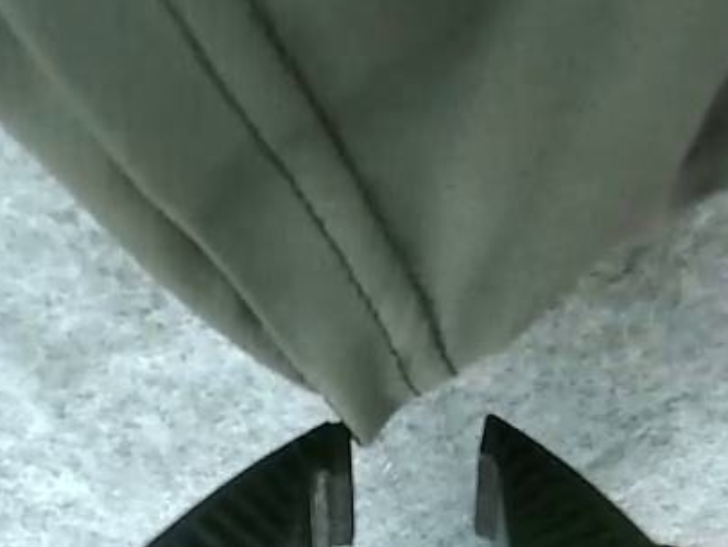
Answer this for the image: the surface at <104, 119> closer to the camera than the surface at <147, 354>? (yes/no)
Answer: yes
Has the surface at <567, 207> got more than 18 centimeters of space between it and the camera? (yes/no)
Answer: no
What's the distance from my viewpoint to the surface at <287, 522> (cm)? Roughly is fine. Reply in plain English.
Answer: The depth is 10 centimeters.
